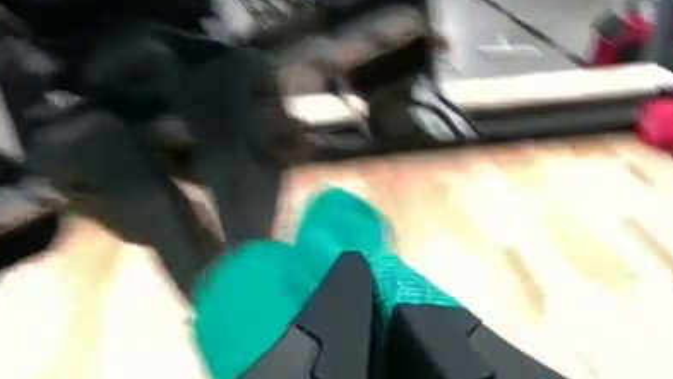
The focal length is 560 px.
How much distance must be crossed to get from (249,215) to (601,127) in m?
0.56

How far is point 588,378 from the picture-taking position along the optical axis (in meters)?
0.34

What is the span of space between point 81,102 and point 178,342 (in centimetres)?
25.8

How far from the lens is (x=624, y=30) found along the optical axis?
7.429ft

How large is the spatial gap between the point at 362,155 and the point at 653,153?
0.29 meters

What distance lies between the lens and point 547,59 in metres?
3.07

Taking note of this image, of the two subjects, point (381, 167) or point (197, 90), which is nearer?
point (197, 90)

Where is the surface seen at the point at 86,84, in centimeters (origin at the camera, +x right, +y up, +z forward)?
(-7.5, 3.1, 16.1)

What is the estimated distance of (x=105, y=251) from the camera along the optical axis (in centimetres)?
47.7

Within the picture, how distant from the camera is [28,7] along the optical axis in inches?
5.60

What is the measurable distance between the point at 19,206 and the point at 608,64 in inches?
101.53

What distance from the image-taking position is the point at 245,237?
0.477 ft

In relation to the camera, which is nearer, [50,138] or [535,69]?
[50,138]

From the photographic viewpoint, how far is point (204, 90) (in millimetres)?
154

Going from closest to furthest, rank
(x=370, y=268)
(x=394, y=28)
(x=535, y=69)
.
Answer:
(x=370, y=268) → (x=394, y=28) → (x=535, y=69)

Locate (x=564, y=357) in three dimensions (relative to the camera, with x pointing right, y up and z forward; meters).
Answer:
(0.143, -0.106, 0.353)

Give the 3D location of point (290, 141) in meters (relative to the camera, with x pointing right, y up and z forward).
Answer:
(-0.015, 0.015, 0.172)

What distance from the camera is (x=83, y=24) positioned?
0.15 m

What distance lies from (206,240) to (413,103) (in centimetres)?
51.3

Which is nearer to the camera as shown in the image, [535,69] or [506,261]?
[506,261]

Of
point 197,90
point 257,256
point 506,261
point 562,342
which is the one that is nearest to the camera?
point 257,256

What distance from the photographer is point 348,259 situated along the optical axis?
101 millimetres

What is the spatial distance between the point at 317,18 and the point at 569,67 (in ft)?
10.12
